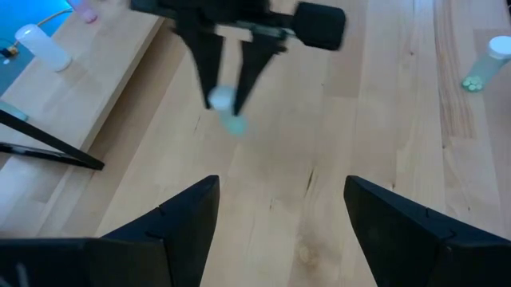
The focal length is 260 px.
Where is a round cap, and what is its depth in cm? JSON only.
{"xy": [499, 45], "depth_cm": 26.6}
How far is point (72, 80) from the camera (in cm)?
38.6
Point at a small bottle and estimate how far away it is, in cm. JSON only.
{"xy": [33, 38], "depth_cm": 36.2}
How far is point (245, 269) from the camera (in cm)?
26.3
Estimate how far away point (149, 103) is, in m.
0.397
